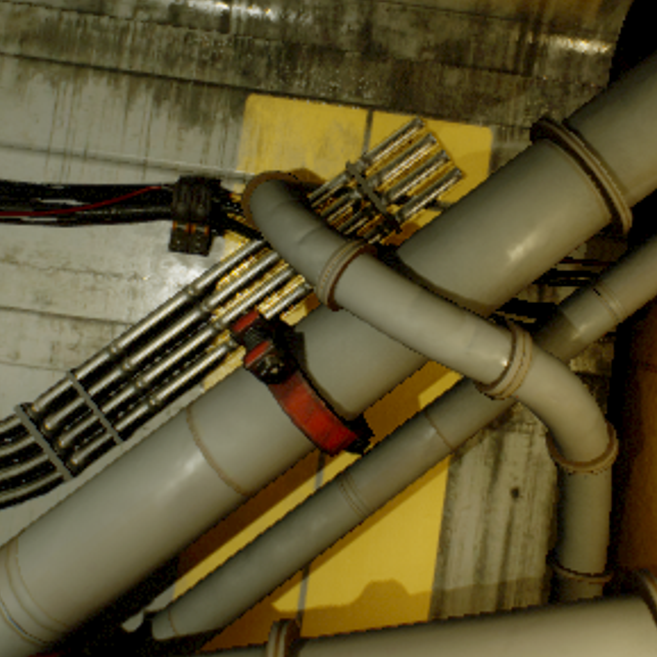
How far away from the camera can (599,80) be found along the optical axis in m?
3.57

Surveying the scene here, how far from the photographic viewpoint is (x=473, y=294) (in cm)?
305

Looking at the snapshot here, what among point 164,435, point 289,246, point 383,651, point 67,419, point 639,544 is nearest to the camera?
point 383,651

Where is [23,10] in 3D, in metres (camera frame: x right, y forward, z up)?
(-1.58, 3.78, 1.68)

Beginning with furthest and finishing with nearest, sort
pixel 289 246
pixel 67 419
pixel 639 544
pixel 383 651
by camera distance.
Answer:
pixel 67 419
pixel 639 544
pixel 289 246
pixel 383 651

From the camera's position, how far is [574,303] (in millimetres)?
3378

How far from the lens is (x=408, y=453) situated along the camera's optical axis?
137 inches

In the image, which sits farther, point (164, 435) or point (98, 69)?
point (98, 69)

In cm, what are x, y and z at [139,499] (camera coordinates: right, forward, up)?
(-76, 323, -68)

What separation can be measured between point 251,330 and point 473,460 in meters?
1.48

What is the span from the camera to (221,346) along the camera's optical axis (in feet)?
12.5

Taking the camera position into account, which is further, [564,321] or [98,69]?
[98,69]

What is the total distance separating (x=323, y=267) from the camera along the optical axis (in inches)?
116

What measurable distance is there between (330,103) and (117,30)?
1178 mm

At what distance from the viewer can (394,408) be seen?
12.6 feet

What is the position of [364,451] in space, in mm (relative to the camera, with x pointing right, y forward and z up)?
(208, 3886, -609)

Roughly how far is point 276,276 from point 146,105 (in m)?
1.13

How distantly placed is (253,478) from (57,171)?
1910 millimetres

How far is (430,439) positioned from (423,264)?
875mm

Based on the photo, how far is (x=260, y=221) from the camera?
3311mm

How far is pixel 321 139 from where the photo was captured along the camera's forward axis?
3731mm

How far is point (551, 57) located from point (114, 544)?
10.1 feet

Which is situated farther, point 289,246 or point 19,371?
point 19,371
